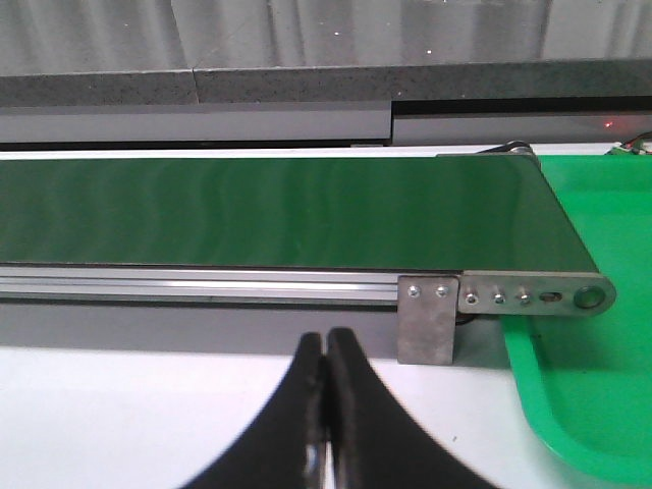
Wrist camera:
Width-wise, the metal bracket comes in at 3.2 centimeters.
